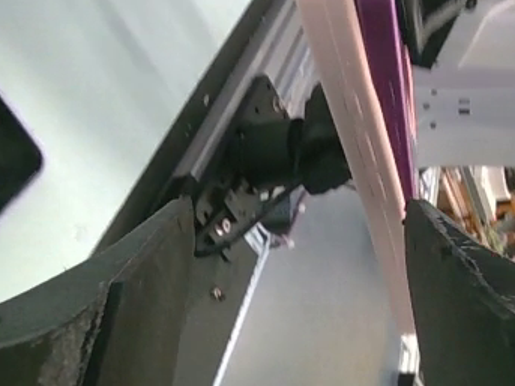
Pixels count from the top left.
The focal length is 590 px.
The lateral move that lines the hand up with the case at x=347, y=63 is 11 millimeters right.
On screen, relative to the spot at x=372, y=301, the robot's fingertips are higher.
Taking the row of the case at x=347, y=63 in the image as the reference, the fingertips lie below it.
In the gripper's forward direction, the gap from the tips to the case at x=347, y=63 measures 12 millimeters.
